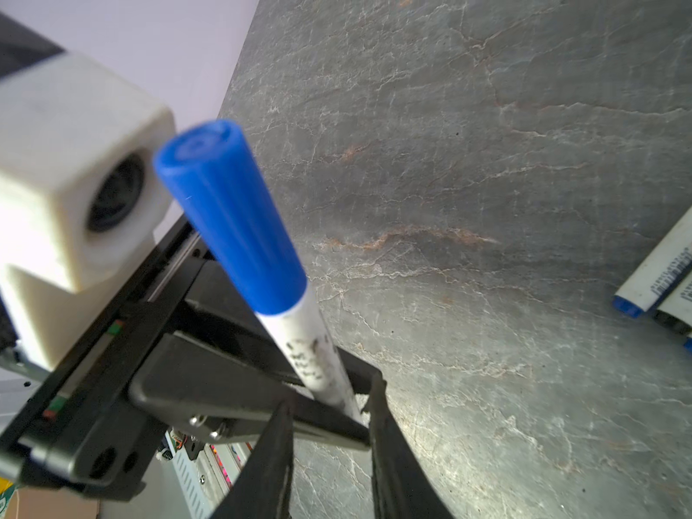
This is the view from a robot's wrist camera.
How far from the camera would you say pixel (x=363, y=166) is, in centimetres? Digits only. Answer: 31.7
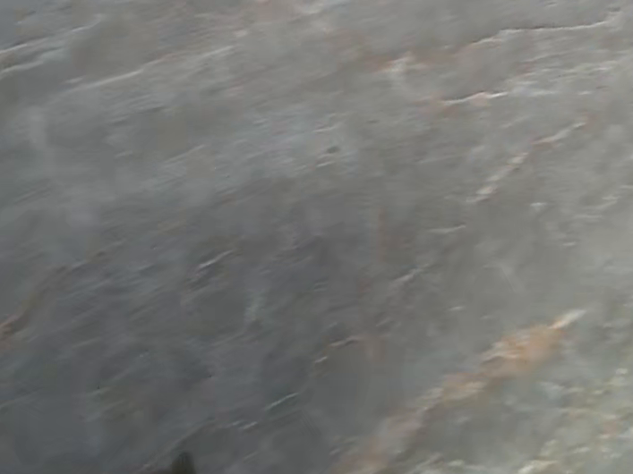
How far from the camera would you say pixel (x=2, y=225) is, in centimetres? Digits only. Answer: 20.5
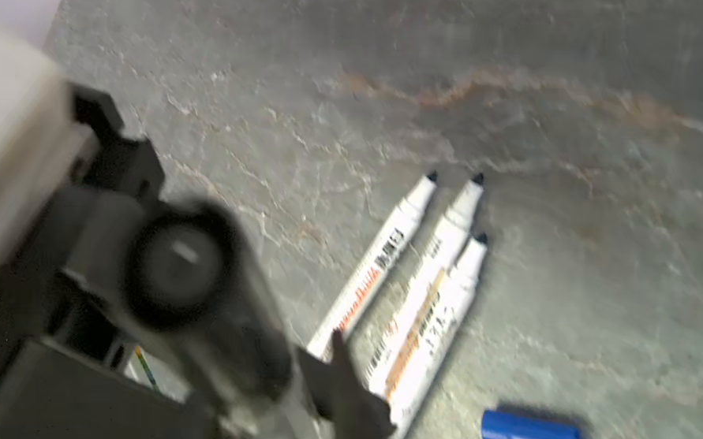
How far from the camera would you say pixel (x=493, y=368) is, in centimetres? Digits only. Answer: 25.6
